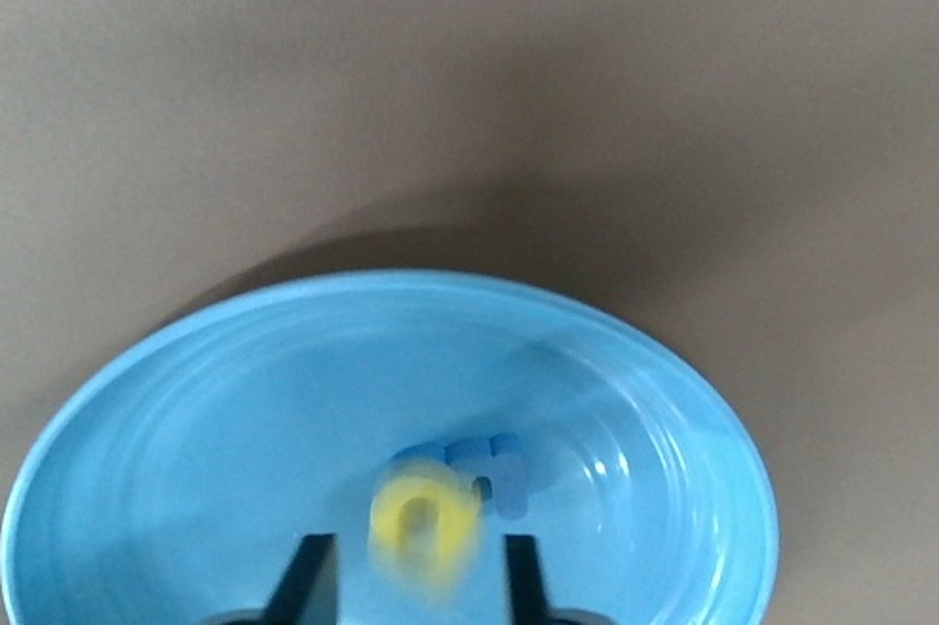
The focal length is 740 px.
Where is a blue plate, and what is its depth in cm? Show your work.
Position in the image: (244, 432)
Edge pixels: (8, 508), (774, 508)
Span in the image = 774 − 8 = 766 px
Actual span ≈ 18.4 cm
Depth = focal length × actual span / span in the image = 740 × 18.4 / 766 = 17.8 cm
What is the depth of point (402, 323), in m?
0.175
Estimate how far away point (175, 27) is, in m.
0.151
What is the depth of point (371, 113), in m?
0.161
